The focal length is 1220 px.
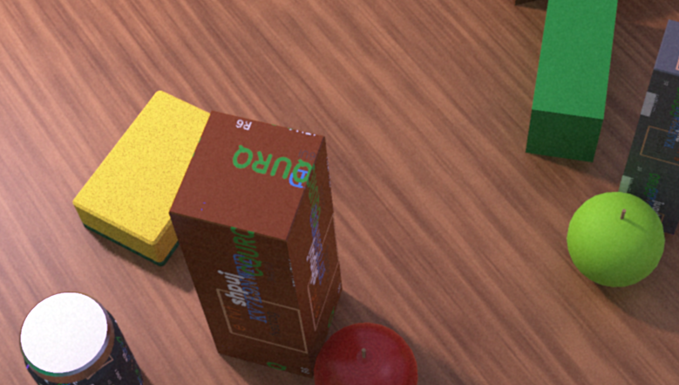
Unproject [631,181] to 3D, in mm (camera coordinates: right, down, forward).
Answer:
(199, -8, 832)

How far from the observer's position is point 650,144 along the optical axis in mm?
789

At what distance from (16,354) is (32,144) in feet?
0.57

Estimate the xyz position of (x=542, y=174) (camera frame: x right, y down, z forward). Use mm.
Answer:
(150, -14, 902)

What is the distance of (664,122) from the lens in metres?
0.76

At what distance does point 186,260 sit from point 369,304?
0.18 metres

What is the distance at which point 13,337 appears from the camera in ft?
2.81

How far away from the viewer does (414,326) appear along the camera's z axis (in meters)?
0.85

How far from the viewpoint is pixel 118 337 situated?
0.76 meters

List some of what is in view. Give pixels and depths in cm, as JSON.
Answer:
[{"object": "block", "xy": [573, 70], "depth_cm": 87.7}, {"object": "box", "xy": [261, 240], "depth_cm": 66.6}, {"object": "sponge", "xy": [144, 179], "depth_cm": 87.4}, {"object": "jar", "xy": [78, 351], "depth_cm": 74.0}]

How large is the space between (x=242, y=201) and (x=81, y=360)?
15.6 cm

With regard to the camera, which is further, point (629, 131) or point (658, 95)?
point (629, 131)

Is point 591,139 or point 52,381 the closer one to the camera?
point 52,381

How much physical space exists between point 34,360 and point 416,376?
9.45 inches

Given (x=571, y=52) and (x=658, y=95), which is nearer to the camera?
(x=658, y=95)

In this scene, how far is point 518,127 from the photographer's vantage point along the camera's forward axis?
0.92 metres

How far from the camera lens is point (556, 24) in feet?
2.95

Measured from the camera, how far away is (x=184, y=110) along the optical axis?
90.3 centimetres
